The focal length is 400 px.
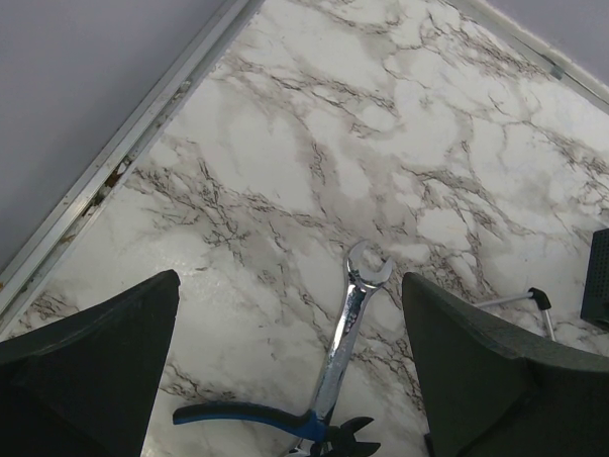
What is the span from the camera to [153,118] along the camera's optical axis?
354mm

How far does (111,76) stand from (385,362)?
12.90 inches

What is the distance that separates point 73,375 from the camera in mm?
83

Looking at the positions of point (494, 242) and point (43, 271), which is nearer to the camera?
point (43, 271)

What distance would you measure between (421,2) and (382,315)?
34.8 cm

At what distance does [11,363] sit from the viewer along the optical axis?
67 mm

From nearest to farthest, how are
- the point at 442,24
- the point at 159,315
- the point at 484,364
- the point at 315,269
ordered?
the point at 484,364 < the point at 159,315 < the point at 315,269 < the point at 442,24

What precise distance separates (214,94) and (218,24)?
0.09 metres

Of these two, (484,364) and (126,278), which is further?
(126,278)

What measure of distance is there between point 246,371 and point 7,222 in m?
0.21

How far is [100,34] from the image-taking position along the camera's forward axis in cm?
28.6

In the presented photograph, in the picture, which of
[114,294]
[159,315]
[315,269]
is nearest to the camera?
[159,315]

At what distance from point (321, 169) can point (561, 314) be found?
0.922ft

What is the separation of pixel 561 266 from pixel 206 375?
0.36 meters

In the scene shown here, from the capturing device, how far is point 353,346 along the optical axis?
33.4 centimetres

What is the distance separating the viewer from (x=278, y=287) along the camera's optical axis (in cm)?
33.0

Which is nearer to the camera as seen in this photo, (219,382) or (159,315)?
(159,315)

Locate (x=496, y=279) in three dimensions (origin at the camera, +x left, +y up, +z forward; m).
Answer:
(-0.187, -0.050, 0.382)

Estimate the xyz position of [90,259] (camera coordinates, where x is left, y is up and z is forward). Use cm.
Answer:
(16.3, -2.4, 30.1)

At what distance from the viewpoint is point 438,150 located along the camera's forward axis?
0.40 metres

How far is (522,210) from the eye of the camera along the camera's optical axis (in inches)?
16.05

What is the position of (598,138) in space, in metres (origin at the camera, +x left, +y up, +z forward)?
(-0.346, 0.106, 0.458)

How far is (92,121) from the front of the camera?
1.059 ft
